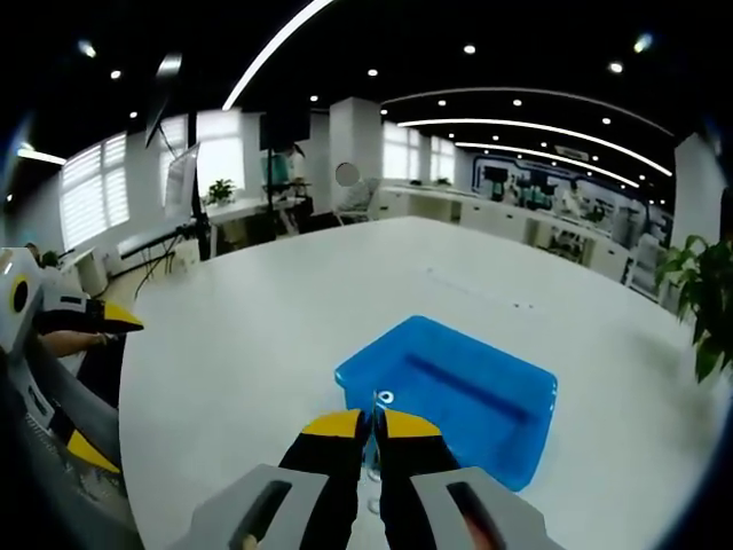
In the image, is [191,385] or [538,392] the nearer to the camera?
[538,392]

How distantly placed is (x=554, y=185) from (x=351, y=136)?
428.9 cm

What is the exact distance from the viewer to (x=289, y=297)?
0.398 meters

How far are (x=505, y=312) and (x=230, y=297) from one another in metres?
0.483

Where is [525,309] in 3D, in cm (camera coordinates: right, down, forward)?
(27.7, 3.0, 36.7)

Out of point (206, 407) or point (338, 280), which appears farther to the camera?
point (338, 280)

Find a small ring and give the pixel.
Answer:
(385, 398)

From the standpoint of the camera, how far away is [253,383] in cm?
22.7

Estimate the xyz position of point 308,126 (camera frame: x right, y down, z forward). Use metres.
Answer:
(-0.440, -1.204, 1.416)

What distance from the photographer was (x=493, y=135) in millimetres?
4348

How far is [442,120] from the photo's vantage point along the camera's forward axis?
4.043 meters

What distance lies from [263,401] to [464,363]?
0.205 metres

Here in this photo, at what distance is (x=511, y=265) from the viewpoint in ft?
1.858

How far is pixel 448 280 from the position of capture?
1.535 feet

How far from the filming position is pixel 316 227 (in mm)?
2477

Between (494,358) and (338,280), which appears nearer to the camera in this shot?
(494,358)

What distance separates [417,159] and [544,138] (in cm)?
323.1

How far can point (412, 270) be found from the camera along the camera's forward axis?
0.507 metres
